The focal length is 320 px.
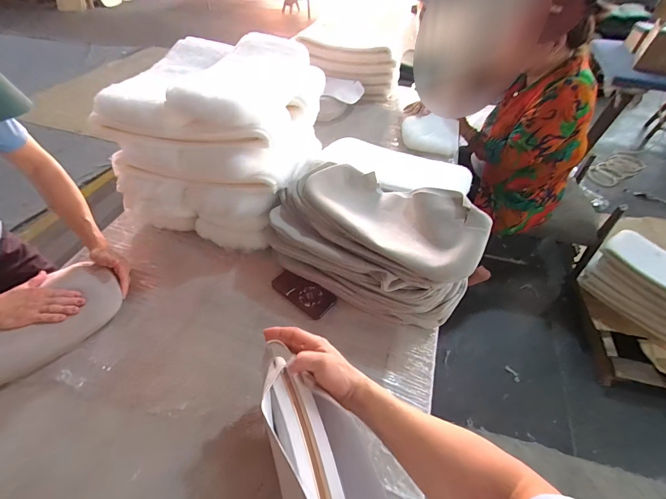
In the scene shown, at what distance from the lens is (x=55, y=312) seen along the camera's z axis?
2.400ft

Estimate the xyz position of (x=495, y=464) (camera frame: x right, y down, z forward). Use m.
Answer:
(0.181, 0.240, 0.362)

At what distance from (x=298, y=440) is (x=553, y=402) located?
1426mm

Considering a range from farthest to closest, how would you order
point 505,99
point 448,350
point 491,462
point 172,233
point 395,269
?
point 448,350, point 505,99, point 172,233, point 395,269, point 491,462

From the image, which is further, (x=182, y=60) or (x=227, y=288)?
(x=182, y=60)

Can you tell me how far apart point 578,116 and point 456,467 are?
119.8 centimetres

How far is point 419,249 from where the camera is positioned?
695 mm

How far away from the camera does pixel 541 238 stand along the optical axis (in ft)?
5.629

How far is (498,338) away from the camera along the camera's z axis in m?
1.460

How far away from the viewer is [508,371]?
4.748ft

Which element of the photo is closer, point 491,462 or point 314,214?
point 491,462

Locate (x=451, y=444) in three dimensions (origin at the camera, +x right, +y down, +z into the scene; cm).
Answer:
(14.2, 23.4, 38.9)

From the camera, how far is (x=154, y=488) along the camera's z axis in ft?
1.854

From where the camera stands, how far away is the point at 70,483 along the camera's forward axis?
560 millimetres

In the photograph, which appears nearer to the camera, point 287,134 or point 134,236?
point 287,134

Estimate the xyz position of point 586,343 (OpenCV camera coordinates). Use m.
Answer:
(1.155, 0.426, 1.475)

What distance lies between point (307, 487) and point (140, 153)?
2.641ft

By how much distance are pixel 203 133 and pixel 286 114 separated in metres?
0.229

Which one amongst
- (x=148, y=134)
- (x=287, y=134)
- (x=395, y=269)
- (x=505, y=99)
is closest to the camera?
(x=395, y=269)

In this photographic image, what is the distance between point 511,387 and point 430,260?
113.1 cm

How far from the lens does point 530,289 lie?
1791 mm

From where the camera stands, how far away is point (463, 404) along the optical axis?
142.8cm

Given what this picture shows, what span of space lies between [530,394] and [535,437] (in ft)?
0.524
